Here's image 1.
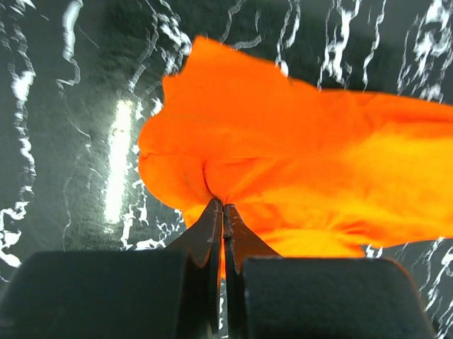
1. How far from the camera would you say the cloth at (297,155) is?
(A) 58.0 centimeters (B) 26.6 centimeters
(B)
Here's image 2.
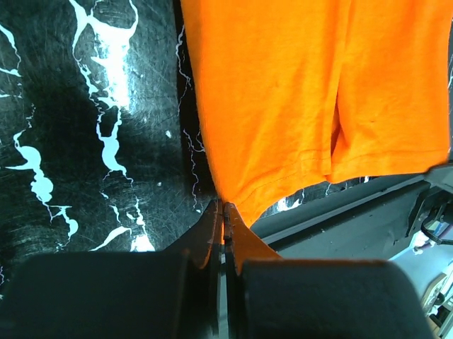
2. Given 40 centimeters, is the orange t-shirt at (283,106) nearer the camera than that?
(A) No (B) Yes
(B)
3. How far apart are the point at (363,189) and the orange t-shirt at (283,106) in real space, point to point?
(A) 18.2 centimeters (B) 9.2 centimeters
(A)
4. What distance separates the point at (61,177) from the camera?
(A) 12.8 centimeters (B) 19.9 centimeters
(A)
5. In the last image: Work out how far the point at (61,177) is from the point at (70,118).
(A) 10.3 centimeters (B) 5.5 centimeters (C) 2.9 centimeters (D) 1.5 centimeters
(C)
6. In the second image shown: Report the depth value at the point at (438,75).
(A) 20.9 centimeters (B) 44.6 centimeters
(A)
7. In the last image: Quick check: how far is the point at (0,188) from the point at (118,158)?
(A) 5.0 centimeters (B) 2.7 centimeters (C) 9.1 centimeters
(A)
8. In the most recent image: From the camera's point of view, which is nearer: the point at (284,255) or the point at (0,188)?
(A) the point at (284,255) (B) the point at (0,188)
(B)
